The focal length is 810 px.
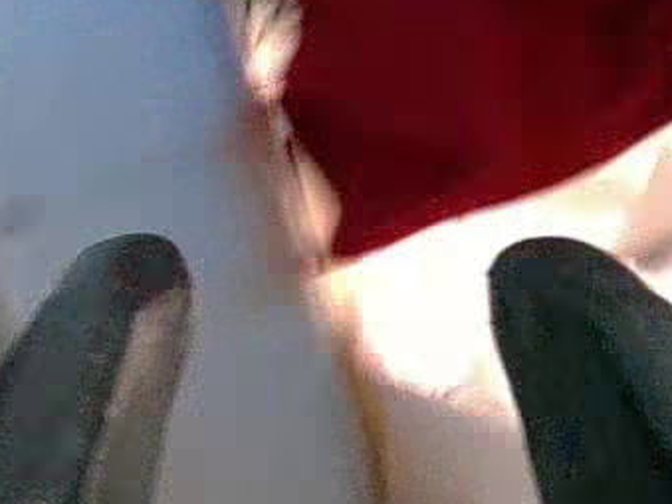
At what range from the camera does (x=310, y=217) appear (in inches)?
14.33

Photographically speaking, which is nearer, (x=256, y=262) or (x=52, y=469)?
(x=52, y=469)

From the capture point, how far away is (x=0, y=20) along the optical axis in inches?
11.57

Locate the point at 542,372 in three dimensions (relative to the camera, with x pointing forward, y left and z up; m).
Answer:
(0.089, -0.022, -0.013)

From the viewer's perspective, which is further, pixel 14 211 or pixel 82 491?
pixel 14 211

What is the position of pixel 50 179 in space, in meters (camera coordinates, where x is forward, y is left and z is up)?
(0.326, 0.120, 0.030)

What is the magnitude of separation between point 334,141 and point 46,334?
0.229m

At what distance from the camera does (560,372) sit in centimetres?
8.5

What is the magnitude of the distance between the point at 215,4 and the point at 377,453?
9.08 inches

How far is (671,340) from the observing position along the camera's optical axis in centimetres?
7.5

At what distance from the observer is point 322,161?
0.995 feet

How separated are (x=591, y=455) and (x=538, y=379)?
0.54 inches

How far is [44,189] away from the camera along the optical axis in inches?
12.87

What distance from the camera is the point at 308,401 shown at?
0.406 m

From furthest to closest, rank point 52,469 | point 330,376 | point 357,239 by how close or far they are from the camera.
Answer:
point 330,376, point 357,239, point 52,469

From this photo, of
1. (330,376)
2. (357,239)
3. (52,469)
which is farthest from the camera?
(330,376)

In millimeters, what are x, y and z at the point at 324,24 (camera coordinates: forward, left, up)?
(269, 4, 77)

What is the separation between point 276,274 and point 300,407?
79 mm

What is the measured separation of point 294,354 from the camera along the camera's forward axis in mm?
391

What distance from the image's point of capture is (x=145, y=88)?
1.038 feet

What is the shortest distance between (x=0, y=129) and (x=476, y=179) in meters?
0.189
